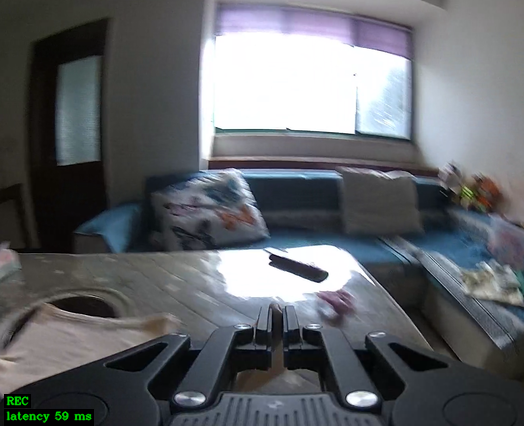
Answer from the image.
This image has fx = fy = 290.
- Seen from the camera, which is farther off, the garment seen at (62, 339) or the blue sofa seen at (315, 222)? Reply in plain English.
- Comparing how far the garment seen at (62, 339) and the blue sofa seen at (315, 222) are from the camera, the farther is the blue sofa.
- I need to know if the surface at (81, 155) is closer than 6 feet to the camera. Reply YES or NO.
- NO
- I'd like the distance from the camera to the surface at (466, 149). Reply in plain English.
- From the viewpoint of this photo, the surface at (466, 149) is 6.3 feet away.
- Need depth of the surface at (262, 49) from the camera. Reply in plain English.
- Judging by eye, the surface at (262, 49) is 8.5 feet from the camera.
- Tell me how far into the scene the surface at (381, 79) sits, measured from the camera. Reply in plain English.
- In camera coordinates, the surface at (381, 79) has a depth of 8.7 feet.
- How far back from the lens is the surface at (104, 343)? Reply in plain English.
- Relative to the camera, the surface at (104, 343) sits at a depth of 1.2 feet.
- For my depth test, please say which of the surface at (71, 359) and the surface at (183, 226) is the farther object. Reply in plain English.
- Between the surface at (71, 359) and the surface at (183, 226), the more distant from the lens is the surface at (183, 226).
